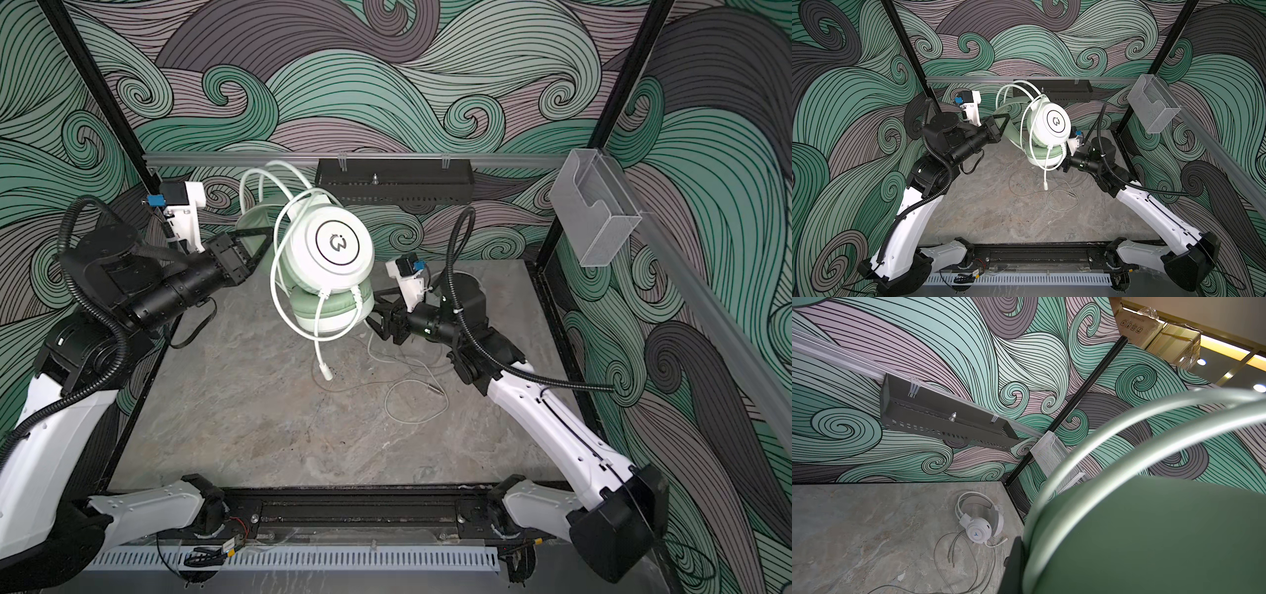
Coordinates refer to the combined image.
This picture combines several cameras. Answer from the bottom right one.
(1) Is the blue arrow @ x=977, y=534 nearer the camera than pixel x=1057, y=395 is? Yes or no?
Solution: yes
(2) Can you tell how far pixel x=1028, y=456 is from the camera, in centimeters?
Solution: 101.5 centimeters, roughly.
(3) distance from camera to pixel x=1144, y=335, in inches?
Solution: It's 67.3 inches away.
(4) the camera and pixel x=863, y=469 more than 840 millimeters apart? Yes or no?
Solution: no
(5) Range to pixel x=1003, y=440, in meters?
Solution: 0.581 meters, roughly.
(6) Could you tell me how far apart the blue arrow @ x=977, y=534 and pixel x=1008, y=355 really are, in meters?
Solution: Around 0.613 meters, point to point.
